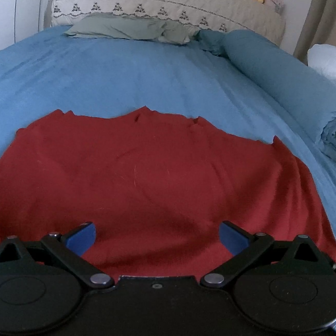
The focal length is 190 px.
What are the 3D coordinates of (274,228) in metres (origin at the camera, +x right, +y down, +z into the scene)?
(0.123, 0.068, 0.189)

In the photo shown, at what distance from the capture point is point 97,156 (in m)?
0.205

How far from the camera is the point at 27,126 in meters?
0.225

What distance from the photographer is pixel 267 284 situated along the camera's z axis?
0.051m

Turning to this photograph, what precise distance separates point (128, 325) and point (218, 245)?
0.141 metres

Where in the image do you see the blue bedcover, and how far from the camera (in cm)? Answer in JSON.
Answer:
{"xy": [134, 77], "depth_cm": 41.1}

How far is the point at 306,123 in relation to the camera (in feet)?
1.339

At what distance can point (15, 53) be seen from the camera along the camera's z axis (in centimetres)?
45.8

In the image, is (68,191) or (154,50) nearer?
(68,191)

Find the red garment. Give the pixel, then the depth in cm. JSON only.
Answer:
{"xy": [134, 181], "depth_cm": 19.3}

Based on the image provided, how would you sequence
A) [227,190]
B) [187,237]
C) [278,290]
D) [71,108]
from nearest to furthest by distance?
[278,290]
[187,237]
[227,190]
[71,108]

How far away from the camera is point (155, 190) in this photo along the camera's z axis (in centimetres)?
19.3

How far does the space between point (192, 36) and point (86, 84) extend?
1.143 meters

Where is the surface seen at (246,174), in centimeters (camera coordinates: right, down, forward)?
(10.7, 0.8, 24.7)

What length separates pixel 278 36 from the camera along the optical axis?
1.119 m

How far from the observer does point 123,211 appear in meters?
0.166

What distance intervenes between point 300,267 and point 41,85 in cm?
46.9

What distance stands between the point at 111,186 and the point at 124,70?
376 mm

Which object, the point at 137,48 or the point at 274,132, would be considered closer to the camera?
the point at 274,132
